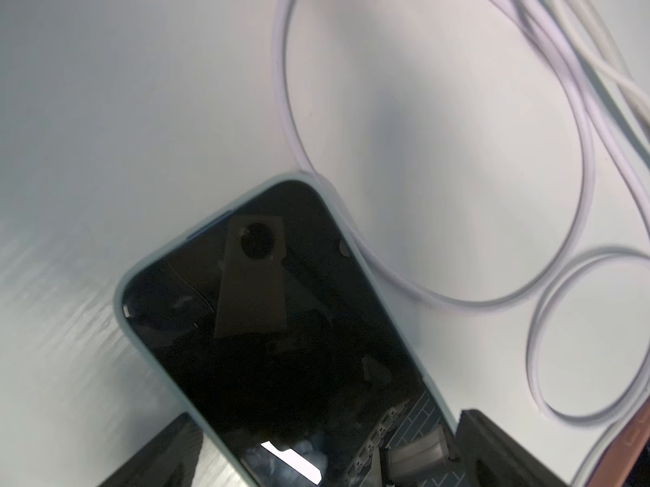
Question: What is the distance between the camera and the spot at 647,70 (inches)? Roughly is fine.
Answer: Roughly 6 in from the viewpoint.

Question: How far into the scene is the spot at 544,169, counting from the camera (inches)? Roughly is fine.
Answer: Its depth is about 5 in.

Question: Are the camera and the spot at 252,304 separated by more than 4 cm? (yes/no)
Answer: yes

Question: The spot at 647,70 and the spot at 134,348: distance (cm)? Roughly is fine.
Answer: It's about 26 cm.

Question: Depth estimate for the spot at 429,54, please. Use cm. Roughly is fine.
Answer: Depth: 11 cm.

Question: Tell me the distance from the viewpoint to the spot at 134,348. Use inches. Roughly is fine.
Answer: Approximately 4 in.

